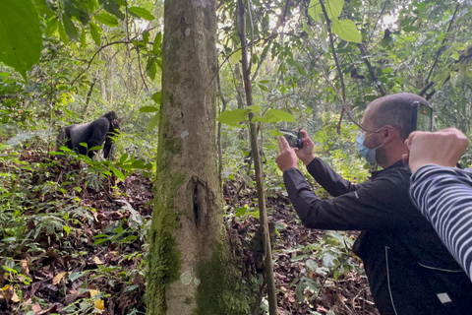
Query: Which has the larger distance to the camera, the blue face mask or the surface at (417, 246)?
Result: It's the blue face mask.
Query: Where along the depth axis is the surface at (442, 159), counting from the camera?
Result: 24.1 inches.
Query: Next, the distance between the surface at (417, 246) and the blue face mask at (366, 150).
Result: ~14.9 inches
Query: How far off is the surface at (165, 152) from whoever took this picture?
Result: Roughly 26.0 inches.
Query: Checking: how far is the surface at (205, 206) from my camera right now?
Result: Roughly 24.6 inches.
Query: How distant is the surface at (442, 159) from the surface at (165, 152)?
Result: Straight line: 22.5 inches.
